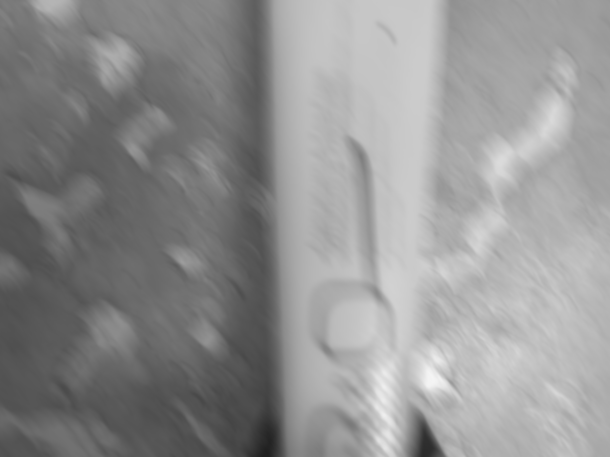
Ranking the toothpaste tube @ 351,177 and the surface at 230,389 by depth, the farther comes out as the surface at 230,389.
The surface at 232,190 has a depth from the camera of 117 mm.
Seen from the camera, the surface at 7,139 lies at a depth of 120 mm.
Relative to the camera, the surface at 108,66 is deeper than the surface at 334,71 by 39 mm.
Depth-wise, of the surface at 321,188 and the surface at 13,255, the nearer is the surface at 321,188.
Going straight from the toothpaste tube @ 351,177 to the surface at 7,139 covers 104 mm.
